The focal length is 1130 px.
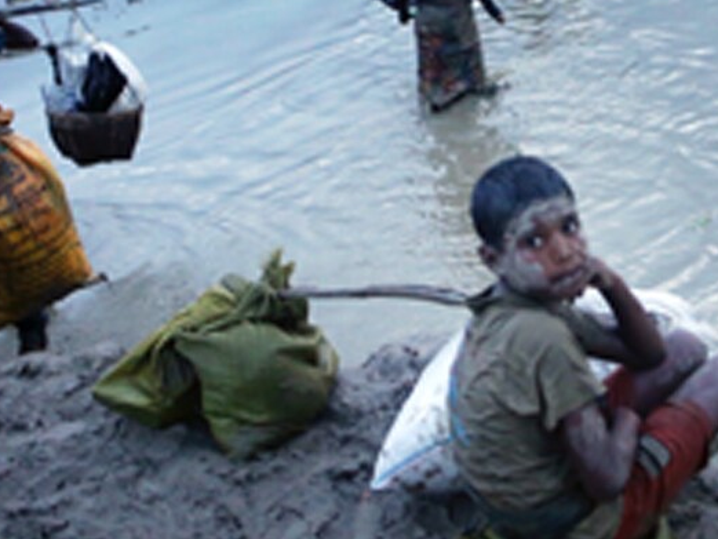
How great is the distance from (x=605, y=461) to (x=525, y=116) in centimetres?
442

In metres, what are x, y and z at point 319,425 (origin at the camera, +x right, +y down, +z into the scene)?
(-0.11, 0.45, 3.35)

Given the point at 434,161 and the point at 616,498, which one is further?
the point at 434,161

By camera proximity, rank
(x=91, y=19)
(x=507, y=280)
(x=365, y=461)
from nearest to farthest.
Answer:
(x=507, y=280), (x=365, y=461), (x=91, y=19)

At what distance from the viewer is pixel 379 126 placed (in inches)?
263

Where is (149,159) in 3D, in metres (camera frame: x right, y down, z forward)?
(-1.23, -0.66, 6.91)

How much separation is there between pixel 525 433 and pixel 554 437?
0.20ft

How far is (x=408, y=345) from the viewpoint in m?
3.86

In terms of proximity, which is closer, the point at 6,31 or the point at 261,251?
the point at 6,31

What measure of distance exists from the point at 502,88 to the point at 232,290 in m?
3.81

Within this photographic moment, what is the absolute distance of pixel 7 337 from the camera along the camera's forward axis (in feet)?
17.4

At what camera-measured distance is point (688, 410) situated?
2267mm

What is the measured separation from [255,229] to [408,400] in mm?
2803

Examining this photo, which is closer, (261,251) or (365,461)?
(365,461)

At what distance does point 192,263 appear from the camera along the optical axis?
5.52m

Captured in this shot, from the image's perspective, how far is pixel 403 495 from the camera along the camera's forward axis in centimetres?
291

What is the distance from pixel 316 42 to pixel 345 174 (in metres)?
2.65

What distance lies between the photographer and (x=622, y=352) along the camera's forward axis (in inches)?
92.3

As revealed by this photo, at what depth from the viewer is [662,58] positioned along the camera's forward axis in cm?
661

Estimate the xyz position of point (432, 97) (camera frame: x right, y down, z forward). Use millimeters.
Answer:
(437, -1020, 6645)

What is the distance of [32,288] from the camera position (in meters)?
4.26

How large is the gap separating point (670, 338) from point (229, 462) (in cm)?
138

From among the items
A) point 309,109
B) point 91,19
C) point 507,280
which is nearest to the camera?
point 507,280
